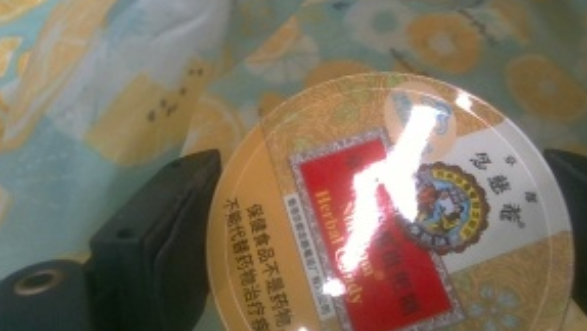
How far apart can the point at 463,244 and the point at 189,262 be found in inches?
1.79

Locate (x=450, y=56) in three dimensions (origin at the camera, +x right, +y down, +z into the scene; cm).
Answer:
(9.1, -6.3, 24.6)

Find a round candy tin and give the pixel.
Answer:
(391,246)

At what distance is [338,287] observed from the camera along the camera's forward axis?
7.1 centimetres

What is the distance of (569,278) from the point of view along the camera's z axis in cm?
6.7

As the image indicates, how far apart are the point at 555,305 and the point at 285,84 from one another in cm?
18.4

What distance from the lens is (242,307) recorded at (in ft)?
0.235

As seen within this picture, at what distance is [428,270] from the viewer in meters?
0.070

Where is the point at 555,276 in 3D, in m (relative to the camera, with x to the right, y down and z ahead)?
(0.041, 0.018, 0.067)

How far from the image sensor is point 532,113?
23.2cm

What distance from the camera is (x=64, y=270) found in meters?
0.066

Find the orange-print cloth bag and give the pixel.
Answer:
[58, 78]

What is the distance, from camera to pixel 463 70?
242 millimetres

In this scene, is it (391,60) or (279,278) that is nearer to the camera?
(279,278)

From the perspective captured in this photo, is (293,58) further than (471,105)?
Yes

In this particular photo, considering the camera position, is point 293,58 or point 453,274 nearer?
point 453,274

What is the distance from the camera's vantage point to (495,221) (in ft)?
0.234

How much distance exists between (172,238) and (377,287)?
0.033 meters
